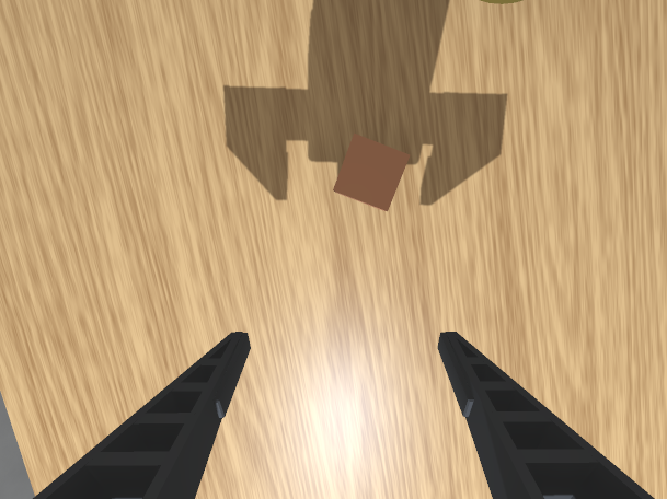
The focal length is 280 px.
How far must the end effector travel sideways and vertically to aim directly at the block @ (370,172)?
Right 15 millimeters; up 60 millimeters
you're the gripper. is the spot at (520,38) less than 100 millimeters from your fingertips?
Nope
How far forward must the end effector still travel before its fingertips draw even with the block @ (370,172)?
62 millimeters
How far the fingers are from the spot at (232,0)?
211 millimeters
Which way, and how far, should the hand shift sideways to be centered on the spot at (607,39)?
Right 162 millimeters
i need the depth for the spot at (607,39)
170 millimeters
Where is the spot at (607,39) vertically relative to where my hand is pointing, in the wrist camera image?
Up 128 millimeters
